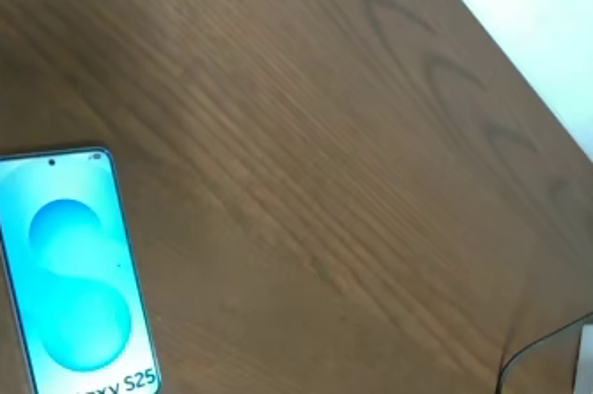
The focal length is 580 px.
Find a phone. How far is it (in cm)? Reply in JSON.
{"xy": [55, 191], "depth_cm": 30.7}
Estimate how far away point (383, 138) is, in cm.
48.6
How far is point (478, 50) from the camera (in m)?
0.591
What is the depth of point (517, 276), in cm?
59.3
